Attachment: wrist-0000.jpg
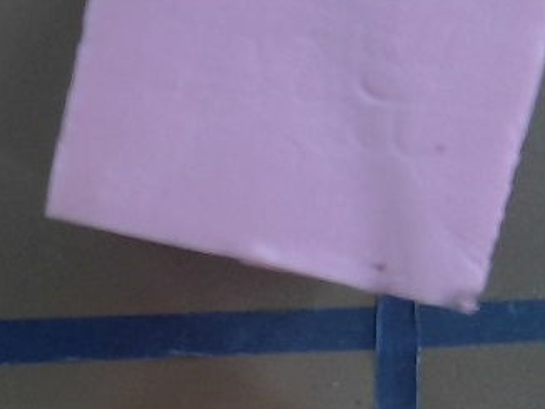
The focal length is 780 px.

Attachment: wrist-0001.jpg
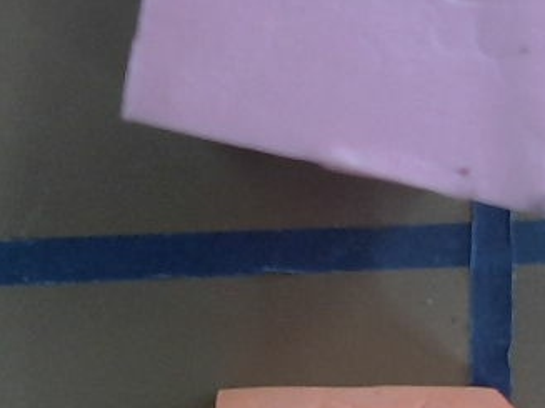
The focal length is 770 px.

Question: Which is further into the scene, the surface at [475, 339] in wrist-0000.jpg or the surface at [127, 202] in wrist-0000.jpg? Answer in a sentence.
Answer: The farther one is the surface at [475, 339] in wrist-0000.jpg.

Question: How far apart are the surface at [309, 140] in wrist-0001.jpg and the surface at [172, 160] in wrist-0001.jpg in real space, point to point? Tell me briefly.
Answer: ~6.3 centimeters

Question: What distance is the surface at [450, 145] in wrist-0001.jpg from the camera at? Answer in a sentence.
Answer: That's 10.3 centimeters.

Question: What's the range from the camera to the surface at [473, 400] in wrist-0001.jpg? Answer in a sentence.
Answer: It's about 15.4 centimeters away.

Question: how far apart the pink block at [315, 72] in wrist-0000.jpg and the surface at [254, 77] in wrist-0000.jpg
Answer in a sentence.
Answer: It comes to 0.8 centimeters.

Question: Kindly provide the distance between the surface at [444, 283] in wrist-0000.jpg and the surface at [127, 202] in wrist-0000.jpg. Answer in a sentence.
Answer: The distance is about 4.5 centimeters.

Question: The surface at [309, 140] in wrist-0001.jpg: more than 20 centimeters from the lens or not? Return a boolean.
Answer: False

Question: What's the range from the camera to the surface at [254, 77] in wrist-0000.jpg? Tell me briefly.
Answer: 10.4 centimeters.

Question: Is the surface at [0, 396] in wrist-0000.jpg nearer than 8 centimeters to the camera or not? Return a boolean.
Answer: False

